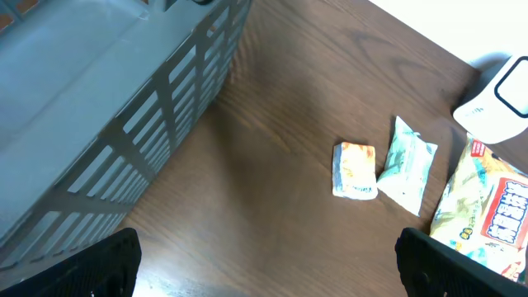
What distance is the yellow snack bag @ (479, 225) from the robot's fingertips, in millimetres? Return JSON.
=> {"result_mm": 383}
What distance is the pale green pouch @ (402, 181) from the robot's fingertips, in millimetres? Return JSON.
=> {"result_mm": 327}
